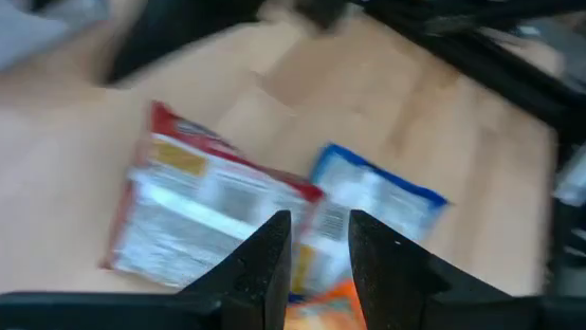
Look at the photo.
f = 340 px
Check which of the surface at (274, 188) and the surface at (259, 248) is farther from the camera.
surface at (274, 188)
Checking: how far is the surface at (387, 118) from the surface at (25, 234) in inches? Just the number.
13.2
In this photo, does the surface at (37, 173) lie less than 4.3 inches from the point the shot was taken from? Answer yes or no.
no
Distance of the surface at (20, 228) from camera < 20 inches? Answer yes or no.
yes
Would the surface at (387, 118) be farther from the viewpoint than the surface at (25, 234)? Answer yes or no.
yes
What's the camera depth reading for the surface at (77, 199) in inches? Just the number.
9.7
